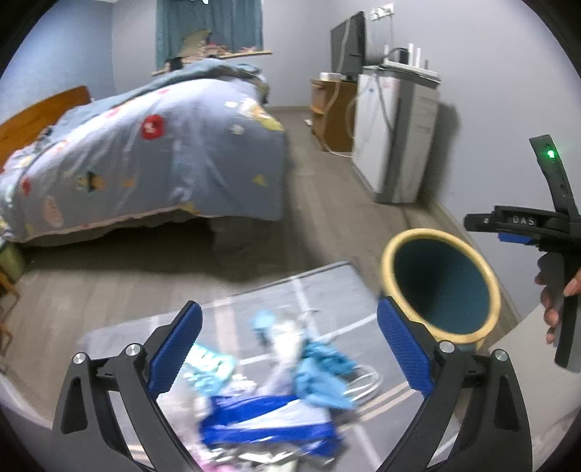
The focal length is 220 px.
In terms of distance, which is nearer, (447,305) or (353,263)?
(447,305)

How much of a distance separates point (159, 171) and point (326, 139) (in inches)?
45.96

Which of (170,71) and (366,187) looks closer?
(366,187)

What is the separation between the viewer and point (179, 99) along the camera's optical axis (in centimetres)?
45.4

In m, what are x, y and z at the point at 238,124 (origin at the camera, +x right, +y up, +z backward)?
(-0.127, 0.276, -0.475)

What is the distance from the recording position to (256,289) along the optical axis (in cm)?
35.8

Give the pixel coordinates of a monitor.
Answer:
(349, 44)

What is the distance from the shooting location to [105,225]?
1.958ft

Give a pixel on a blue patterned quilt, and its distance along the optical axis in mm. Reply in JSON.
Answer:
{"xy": [163, 153], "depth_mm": 486}

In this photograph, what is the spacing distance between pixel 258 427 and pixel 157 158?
2.013ft

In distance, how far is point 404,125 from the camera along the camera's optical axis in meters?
0.71

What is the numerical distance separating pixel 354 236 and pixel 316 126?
110.6 cm

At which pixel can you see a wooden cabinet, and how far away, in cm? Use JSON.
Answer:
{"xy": [330, 113], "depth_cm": 125.5}

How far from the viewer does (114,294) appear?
1.920 ft

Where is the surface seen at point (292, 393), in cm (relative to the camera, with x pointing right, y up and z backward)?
(0.1, -17.8, -21.6)

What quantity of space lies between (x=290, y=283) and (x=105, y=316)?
2.153 ft

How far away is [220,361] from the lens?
0.865 feet

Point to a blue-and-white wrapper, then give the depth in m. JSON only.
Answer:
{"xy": [269, 425], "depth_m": 0.165}

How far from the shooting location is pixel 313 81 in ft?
4.39

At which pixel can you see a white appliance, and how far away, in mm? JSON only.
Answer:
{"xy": [392, 138], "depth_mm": 753}

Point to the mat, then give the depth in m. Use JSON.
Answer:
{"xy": [327, 287], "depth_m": 0.358}

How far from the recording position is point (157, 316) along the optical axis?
0.31 meters

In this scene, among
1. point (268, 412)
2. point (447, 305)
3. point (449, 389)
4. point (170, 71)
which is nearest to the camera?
point (449, 389)
